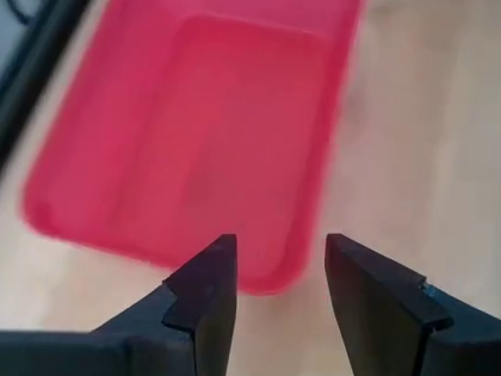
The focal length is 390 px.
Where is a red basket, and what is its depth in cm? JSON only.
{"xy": [204, 113], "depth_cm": 24.2}
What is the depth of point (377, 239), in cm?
21.5
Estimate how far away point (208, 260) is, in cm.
8.6
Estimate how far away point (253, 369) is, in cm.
19.9
